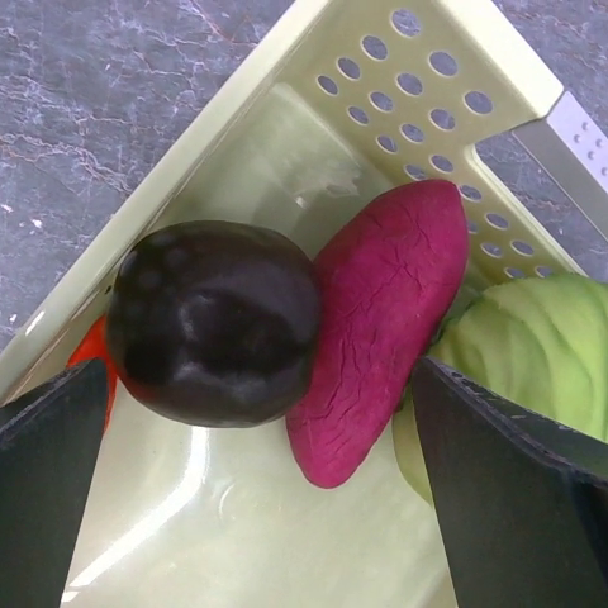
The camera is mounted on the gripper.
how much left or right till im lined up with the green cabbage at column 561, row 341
right 8.2 centimeters
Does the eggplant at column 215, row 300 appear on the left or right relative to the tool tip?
left
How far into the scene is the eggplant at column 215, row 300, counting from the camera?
around 14.4 centimeters
